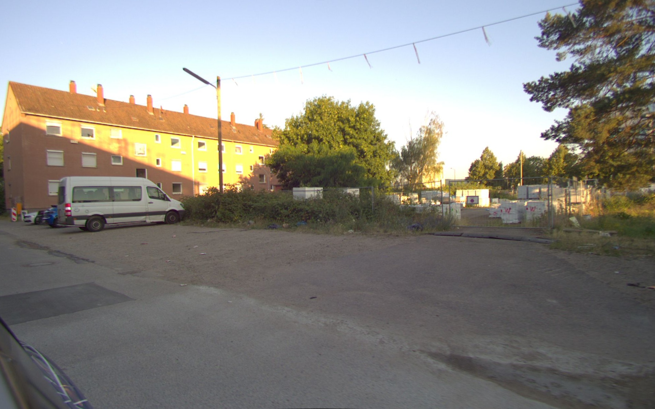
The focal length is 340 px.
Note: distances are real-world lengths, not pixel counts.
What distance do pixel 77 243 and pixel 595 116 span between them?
2404cm

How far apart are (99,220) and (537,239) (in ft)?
63.0

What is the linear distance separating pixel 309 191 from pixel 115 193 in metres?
10.6

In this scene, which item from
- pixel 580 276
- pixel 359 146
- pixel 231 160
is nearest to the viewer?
pixel 580 276

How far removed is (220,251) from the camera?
30.8 feet

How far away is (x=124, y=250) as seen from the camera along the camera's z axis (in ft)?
33.3

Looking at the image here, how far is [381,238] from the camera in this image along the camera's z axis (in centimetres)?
1062

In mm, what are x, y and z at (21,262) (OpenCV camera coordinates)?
(-7551, 1450, 8547)

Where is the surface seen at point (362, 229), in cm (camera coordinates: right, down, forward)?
(148, 94, 1263)

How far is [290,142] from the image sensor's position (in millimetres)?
29437

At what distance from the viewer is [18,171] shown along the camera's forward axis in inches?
1247

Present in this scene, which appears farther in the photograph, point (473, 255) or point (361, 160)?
point (361, 160)

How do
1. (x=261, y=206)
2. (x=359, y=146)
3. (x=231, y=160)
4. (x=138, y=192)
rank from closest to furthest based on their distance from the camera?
(x=261, y=206)
(x=138, y=192)
(x=359, y=146)
(x=231, y=160)

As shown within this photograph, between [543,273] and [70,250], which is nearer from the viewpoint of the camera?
[543,273]

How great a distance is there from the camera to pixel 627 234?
10.6 meters

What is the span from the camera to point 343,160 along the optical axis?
23.5 m

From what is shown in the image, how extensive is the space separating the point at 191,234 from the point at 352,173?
44.5 feet

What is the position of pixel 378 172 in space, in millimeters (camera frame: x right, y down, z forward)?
(5005, -2624, 30202)

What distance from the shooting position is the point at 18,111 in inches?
1218

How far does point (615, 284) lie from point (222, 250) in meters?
8.45

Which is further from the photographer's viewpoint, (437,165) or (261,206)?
(437,165)

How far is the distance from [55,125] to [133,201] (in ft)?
74.7

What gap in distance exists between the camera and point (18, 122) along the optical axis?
3114 cm
